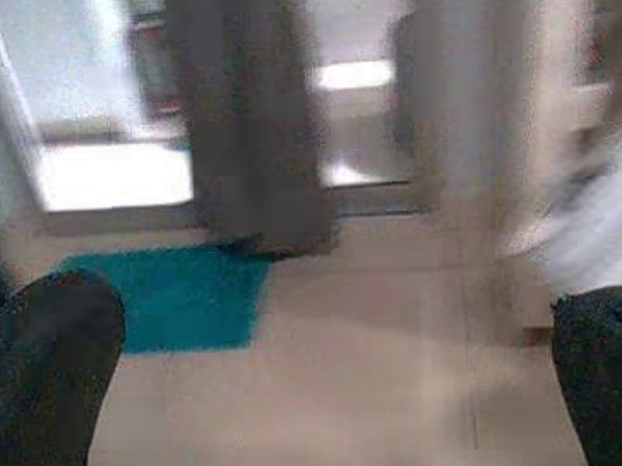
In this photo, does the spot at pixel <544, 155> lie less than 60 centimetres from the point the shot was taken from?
nope
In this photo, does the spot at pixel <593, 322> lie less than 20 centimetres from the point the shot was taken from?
yep
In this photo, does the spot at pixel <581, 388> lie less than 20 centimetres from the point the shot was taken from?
yep
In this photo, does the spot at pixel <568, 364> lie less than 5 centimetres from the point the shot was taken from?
nope
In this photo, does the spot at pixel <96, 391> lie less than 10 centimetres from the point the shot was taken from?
yep
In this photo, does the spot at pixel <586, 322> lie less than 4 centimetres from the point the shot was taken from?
nope
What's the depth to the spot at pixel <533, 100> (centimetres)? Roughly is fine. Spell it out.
ninety-six centimetres
